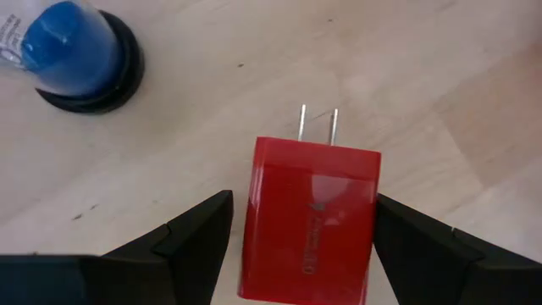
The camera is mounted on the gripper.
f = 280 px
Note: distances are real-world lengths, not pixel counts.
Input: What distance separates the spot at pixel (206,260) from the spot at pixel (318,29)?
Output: 0.110 m
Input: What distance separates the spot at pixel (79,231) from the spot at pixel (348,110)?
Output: 0.128 m
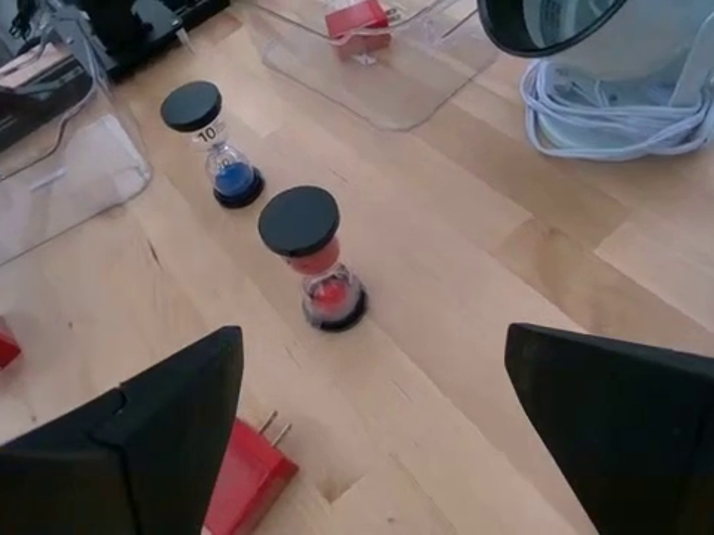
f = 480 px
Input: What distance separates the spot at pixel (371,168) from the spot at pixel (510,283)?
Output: 0.155 m
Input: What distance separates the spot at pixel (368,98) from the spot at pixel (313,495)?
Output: 0.347 m
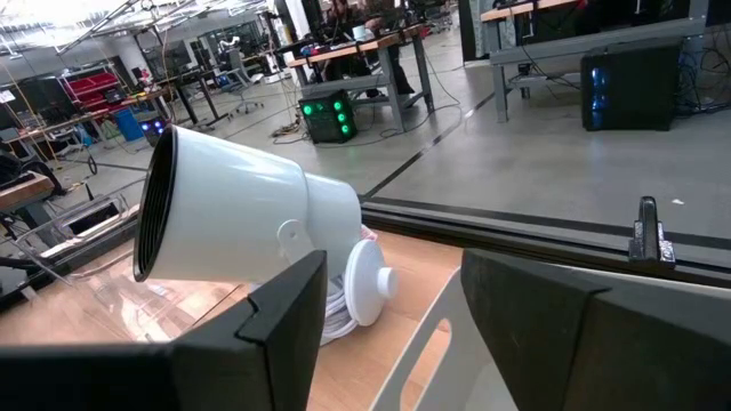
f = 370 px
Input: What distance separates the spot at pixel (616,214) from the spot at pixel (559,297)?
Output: 1.996 m
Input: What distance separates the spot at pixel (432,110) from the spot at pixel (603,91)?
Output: 1.720 m
